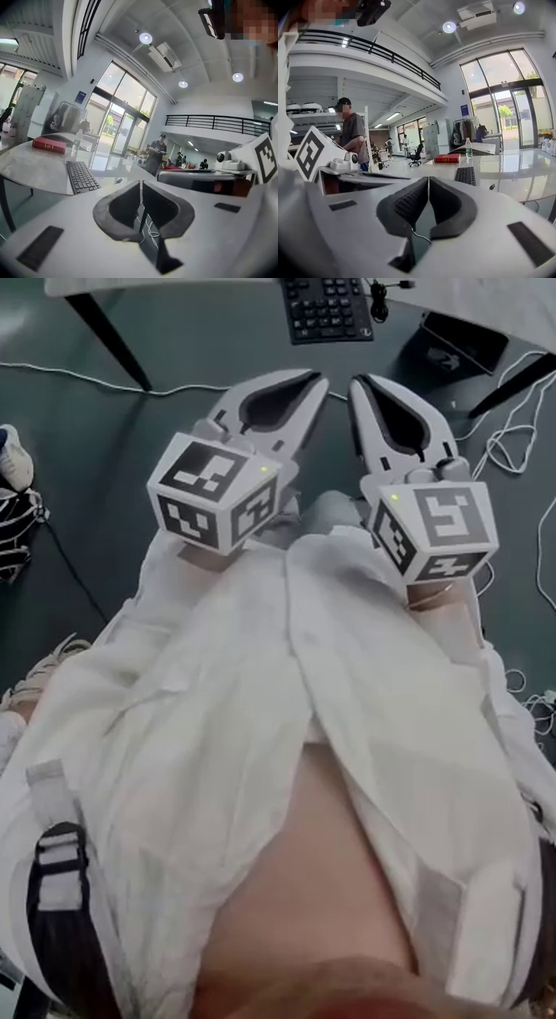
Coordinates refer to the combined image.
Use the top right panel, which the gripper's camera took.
| estimated depth of the red book at (448, 157) | 0.83 meters |
| deeper object, the spot at pixel (392, 168) vs the spot at pixel (418, 61) | the spot at pixel (392, 168) |
| est. distance the spot at pixel (429, 104) to the red book at (448, 157) | 3.81 meters |
| measured depth of the spot at pixel (421, 172) | 0.73 meters |
| the spot at pixel (415, 81)-the spot at pixel (449, 137) closer to camera | the spot at pixel (415, 81) |
| the spot at pixel (418, 156) z distance from camera | 3.92 meters |
| the spot at pixel (429, 104) distance from lens | 4.06 meters |
